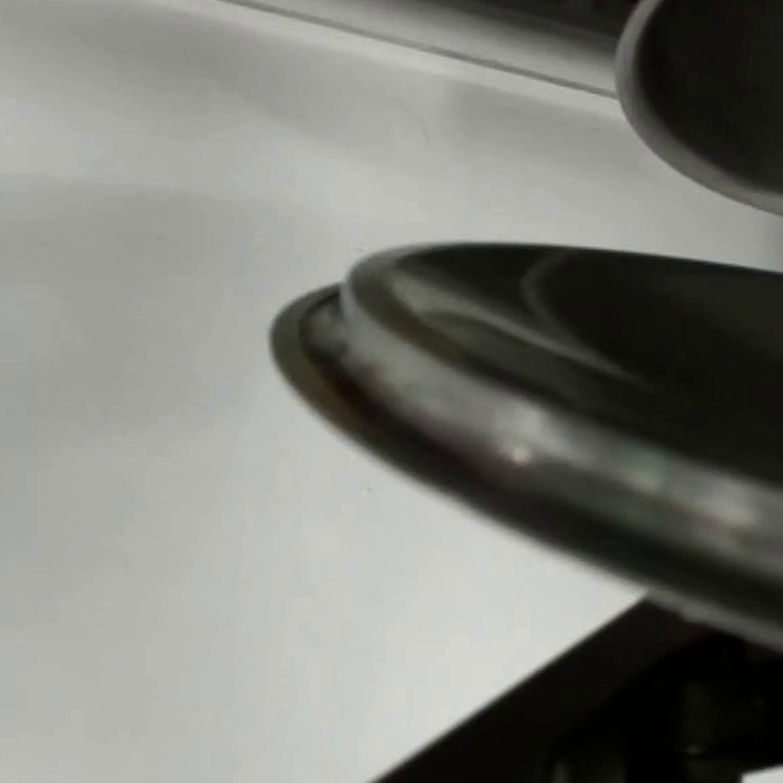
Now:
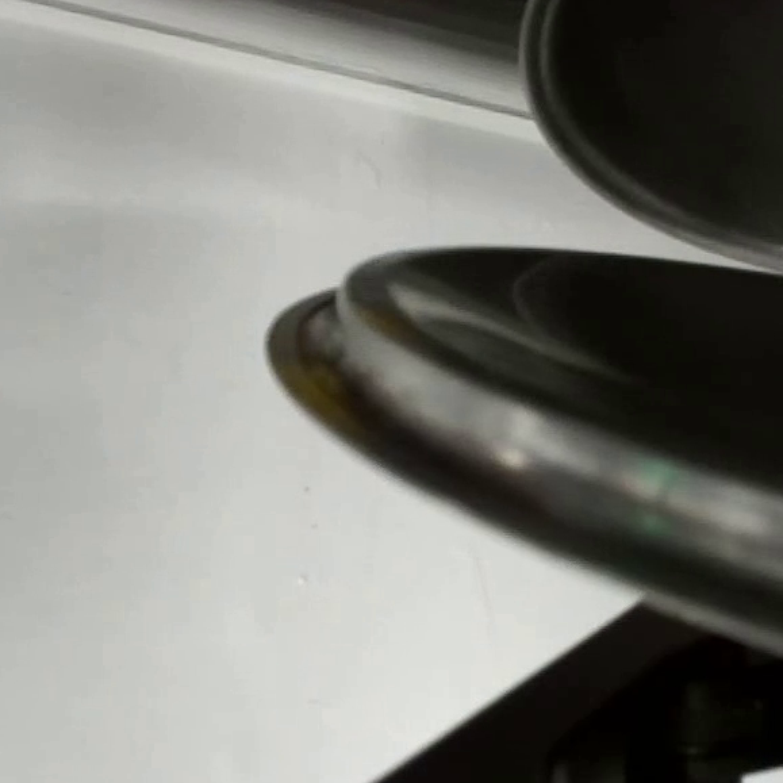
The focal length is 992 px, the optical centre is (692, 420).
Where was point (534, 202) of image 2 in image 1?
[562, 163]
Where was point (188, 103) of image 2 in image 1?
[257, 69]
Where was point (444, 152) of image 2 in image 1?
[482, 114]
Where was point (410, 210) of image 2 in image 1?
[453, 167]
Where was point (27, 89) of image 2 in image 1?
[117, 56]
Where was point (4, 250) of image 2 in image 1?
[101, 200]
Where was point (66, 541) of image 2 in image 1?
[162, 456]
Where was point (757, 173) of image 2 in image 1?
[776, 135]
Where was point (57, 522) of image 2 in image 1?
[154, 439]
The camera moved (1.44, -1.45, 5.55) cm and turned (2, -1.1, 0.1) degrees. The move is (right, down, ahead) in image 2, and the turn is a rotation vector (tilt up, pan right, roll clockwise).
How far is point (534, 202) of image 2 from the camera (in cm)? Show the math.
Same point in image 1: (562, 163)
Lens distortion: small
Corrected for the turn = (562, 163) rotated by (-2, 1.1, -0.1) degrees = (582, 200)
Shift in x = 582 − 534 = 48 px
Pixels from centre = 582 − 692 = -110 px
Depth = (focal length × move right − pixels from centre × move ahead) ÷ shift = (992 × 1.44 − (-110) × 5.55) ÷ 48 = (1428.48 − (-610.5)) ÷ 48 = 2038.98 ÷ 48 = 42.5 cm
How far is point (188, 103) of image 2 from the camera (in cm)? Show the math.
Same point in image 1: (257, 69)
Lens distortion: small
Corrected for the turn = (257, 69) rotated by (-2, 1.1, -0.1) degrees = (284, 111)
Shift in x = 284 − 188 = 96 px
Pixels from centre = 284 − 692 = -408 px
Depth = (focal length × move right − pixels from centre × move ahead) ÷ shift = (992 × 1.44 − (-408) × 5.55) ÷ 96 = (1428.48 − (-2264.4)) ÷ 96 = 3692.88 ÷ 96 = 38.5 cm
